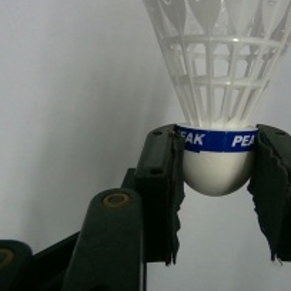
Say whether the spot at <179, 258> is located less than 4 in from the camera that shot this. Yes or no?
no
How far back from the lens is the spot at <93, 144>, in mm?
238 mm
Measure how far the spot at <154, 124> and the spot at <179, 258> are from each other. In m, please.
0.101 m
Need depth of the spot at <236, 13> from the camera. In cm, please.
6.6 cm
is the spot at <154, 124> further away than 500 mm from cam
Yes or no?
no
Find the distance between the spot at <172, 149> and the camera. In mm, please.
88 mm
